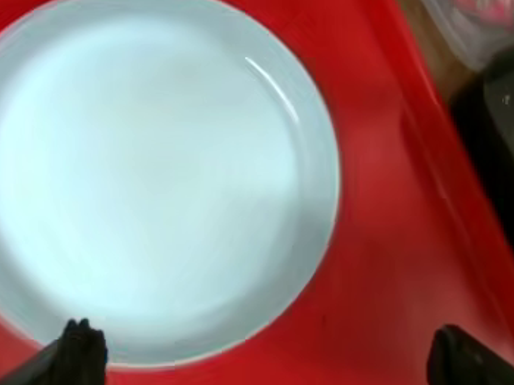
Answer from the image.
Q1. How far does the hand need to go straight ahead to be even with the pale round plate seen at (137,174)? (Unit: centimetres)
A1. It's 14.5 cm.

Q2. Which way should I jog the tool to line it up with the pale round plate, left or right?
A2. Left, no doubt.

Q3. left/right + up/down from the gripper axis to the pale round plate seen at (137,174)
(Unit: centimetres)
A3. Go 6.6 cm to the left and 2.9 cm down.

